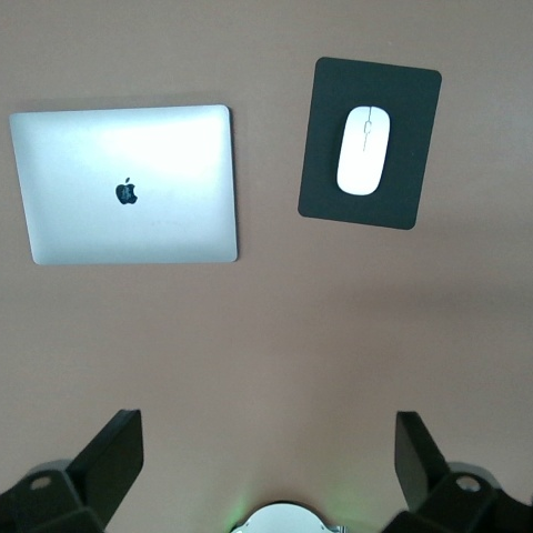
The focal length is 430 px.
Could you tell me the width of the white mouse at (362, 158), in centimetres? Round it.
roughly 6 cm

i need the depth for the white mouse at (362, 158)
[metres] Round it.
roughly 0.56 m

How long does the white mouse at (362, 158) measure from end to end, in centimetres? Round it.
roughly 11 cm

